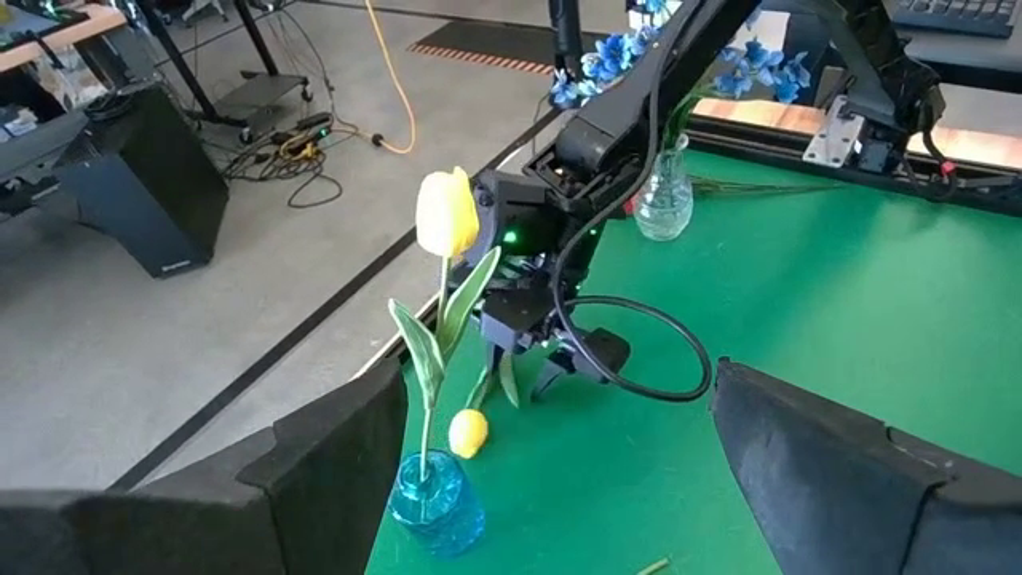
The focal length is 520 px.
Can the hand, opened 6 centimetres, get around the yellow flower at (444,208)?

yes

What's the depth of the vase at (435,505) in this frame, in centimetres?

Depth: 39.4 centimetres.

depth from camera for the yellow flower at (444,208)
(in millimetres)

I'd estimate 276 millimetres.

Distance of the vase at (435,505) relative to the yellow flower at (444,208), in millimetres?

Roughly 240 millimetres.

